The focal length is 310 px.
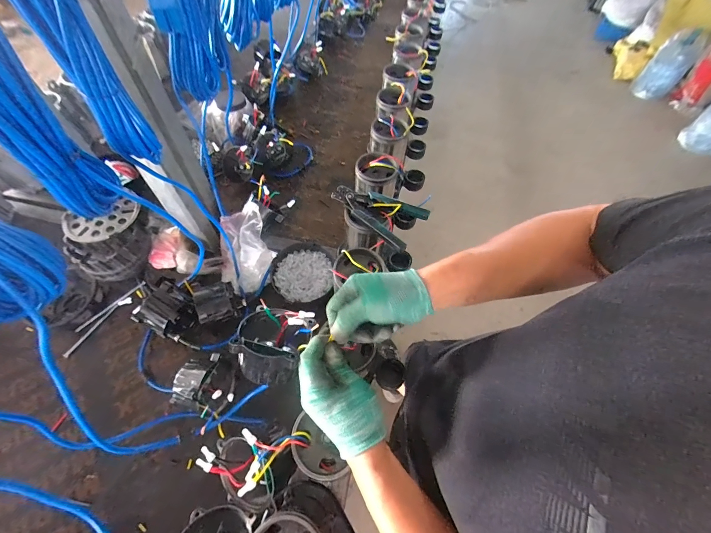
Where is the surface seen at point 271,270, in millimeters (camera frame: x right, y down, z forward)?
(-185, 9, 679)

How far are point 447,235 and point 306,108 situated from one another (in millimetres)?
1019

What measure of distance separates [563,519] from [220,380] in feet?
1.744

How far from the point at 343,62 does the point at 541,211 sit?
182.9 cm

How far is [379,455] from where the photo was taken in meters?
0.335

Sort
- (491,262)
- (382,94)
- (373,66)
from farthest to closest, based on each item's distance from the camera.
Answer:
(373,66), (382,94), (491,262)

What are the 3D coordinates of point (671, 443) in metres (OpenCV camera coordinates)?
(0.169, 0.095, 0.164)

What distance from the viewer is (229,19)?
1.966ft

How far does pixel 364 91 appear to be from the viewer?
111.7cm

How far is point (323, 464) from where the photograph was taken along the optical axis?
401mm

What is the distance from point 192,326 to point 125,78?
41.7 centimetres

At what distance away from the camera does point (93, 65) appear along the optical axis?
32.5cm

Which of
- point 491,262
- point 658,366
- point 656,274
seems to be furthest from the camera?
point 491,262

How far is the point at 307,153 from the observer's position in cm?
92.2

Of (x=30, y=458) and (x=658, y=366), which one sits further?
(x=30, y=458)

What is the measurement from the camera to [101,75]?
0.333 meters

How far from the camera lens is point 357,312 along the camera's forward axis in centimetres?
35.5

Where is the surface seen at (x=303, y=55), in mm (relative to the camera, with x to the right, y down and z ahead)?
(-188, -763, 1106)

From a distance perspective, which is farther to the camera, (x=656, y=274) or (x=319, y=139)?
(x=319, y=139)

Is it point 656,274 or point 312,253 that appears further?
point 312,253

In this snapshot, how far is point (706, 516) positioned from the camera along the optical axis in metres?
0.142

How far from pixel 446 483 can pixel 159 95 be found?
64.4 centimetres

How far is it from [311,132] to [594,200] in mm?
2330
